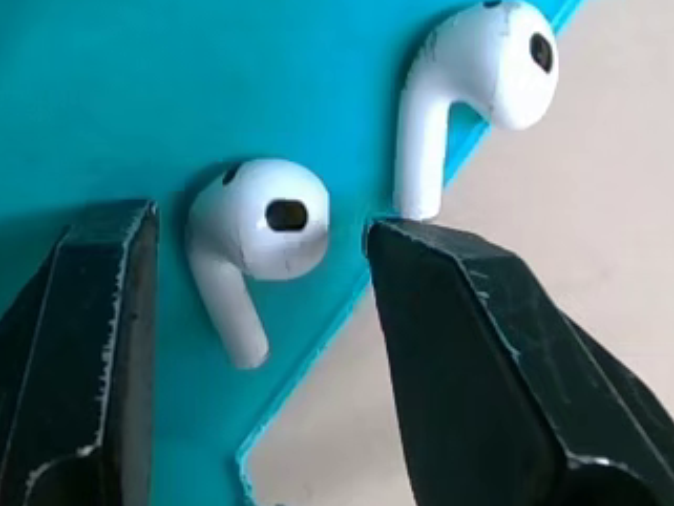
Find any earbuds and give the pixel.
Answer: (271, 213)
